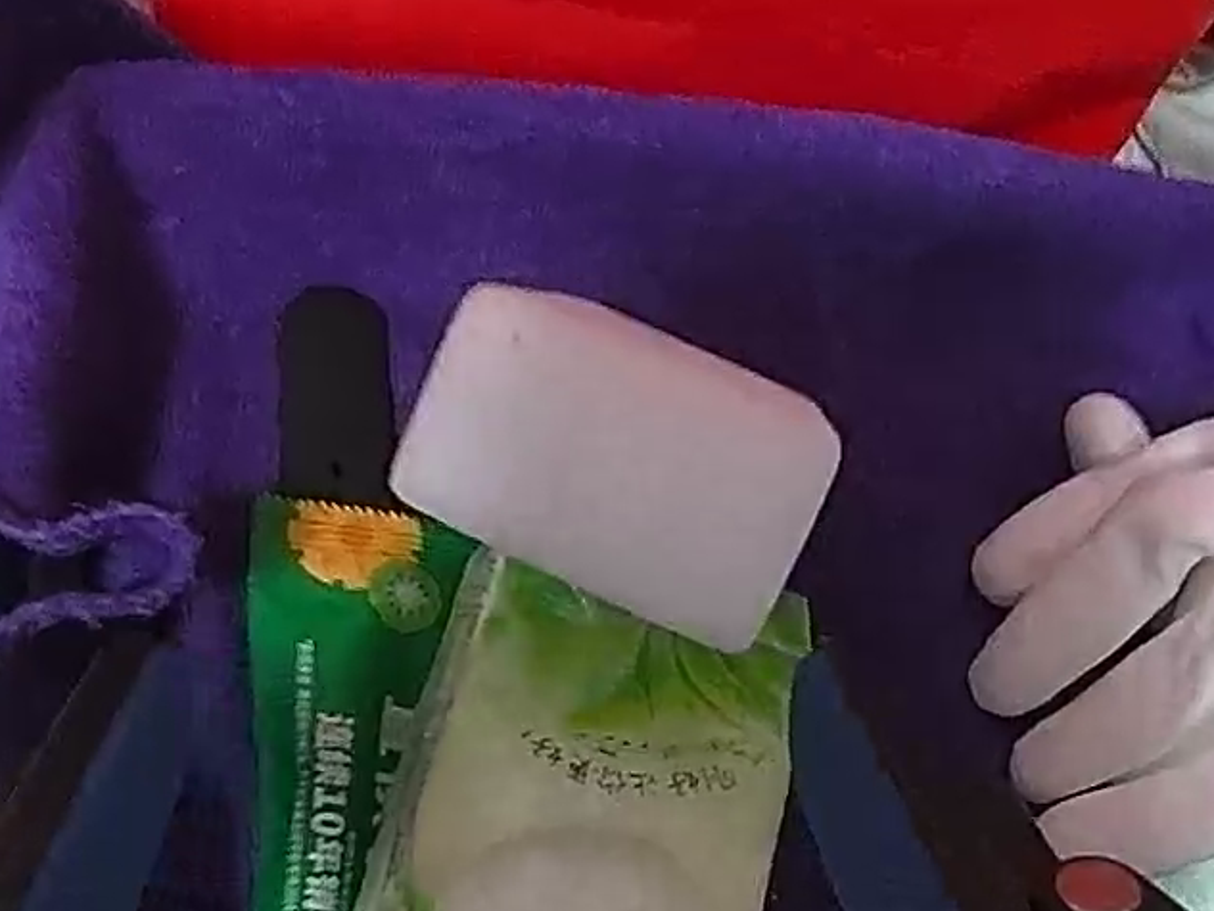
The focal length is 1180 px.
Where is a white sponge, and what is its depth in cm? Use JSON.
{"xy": [587, 445], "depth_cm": 14.0}
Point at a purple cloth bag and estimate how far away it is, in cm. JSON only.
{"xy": [129, 211], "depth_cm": 20.6}
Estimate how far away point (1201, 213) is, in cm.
25.0
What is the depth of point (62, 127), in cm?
19.8
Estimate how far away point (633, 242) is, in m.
0.232
